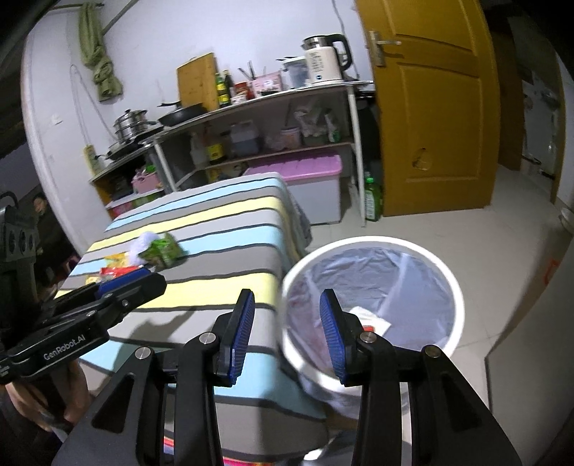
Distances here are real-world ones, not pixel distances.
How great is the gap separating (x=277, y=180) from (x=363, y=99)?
1001 mm

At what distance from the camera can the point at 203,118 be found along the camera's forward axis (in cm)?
88.3

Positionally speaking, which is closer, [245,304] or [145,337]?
[245,304]

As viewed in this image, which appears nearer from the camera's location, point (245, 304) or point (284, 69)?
point (245, 304)

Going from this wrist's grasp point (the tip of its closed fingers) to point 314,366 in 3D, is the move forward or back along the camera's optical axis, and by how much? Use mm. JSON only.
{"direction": "forward", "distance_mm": 67}

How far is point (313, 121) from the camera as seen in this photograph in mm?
1062

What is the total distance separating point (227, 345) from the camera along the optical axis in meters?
0.07

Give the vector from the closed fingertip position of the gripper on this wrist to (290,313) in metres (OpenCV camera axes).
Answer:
(0.005, 0.058, 0.148)

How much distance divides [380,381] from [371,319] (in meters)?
0.35

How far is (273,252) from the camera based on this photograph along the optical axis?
29.7cm

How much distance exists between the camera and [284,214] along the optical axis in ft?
1.35

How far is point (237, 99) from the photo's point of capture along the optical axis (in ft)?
3.35

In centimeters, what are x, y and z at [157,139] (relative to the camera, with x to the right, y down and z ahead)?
(-68.6, -54.1, 94.7)

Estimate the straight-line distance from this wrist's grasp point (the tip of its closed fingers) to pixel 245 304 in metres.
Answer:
0.03

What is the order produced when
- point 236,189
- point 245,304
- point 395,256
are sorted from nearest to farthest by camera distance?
point 245,304 → point 395,256 → point 236,189

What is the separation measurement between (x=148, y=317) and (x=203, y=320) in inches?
3.56

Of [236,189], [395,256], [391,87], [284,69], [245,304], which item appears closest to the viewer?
[245,304]

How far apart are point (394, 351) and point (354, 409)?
0.21 meters

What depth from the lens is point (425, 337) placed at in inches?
9.79

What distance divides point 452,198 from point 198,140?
1578mm

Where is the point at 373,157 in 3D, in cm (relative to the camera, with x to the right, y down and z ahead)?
(48.6, -45.8, 108.8)

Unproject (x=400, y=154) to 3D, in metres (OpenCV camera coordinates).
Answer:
(0.560, -0.423, 0.915)

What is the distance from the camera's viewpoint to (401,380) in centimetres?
6.3

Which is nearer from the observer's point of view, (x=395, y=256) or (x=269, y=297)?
(x=269, y=297)

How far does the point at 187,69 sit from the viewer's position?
101.6 centimetres

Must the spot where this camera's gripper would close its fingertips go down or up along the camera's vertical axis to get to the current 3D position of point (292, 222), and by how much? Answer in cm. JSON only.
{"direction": "up", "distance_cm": 7.8}

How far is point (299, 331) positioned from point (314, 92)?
0.96 meters
